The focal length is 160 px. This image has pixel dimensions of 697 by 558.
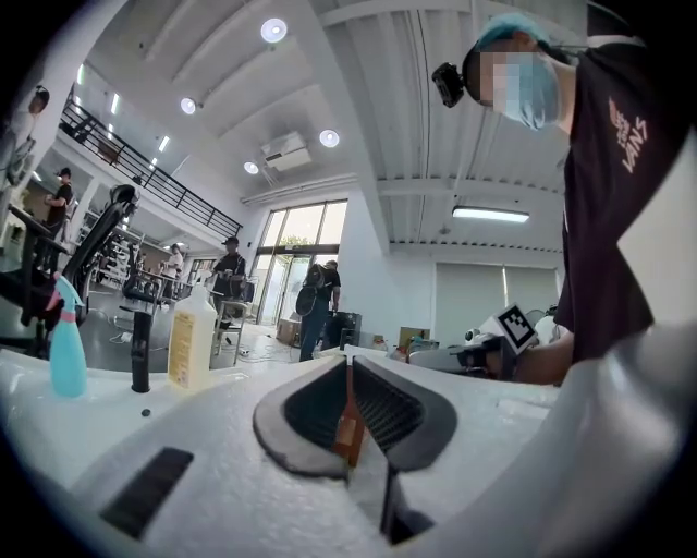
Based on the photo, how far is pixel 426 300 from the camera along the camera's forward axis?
3.396 m

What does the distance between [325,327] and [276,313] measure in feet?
8.104

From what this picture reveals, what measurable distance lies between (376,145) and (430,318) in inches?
128.96

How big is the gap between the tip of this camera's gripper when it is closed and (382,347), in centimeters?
320.3

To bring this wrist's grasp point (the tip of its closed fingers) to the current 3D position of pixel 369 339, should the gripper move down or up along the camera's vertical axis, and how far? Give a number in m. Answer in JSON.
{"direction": "down", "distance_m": 1.314}

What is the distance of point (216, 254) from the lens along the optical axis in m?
5.834

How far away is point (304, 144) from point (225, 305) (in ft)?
15.742

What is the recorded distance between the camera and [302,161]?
4.515 meters

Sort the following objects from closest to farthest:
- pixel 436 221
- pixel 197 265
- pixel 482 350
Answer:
pixel 482 350 → pixel 436 221 → pixel 197 265

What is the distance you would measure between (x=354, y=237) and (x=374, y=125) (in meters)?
3.005

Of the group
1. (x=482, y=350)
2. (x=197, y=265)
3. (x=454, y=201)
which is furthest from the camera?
(x=197, y=265)

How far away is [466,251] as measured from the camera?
337.4 centimetres

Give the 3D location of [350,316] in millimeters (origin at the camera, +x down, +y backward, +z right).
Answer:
(788, -3005, 15)

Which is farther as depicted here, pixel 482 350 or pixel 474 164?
pixel 474 164

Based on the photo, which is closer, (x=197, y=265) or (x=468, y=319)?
(x=468, y=319)

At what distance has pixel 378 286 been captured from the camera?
3777mm

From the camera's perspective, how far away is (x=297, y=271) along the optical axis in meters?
4.952

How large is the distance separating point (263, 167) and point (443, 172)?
18.887 feet

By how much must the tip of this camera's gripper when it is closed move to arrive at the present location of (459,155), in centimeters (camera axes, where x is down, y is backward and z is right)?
(-144.9, -135.2, 127.5)

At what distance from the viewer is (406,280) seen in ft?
11.942

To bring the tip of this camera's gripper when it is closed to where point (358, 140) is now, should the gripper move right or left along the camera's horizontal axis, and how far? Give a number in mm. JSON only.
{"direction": "right", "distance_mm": 86}

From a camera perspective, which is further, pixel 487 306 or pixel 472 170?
pixel 487 306

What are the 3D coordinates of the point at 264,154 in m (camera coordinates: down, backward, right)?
(-4.130, -4.534, -2.922)

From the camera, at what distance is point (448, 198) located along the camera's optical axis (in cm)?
217.5

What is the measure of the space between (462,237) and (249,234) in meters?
6.849

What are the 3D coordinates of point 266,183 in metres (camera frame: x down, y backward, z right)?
(-3.617, -5.662, -3.302)

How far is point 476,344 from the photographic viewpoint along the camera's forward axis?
17.9 centimetres
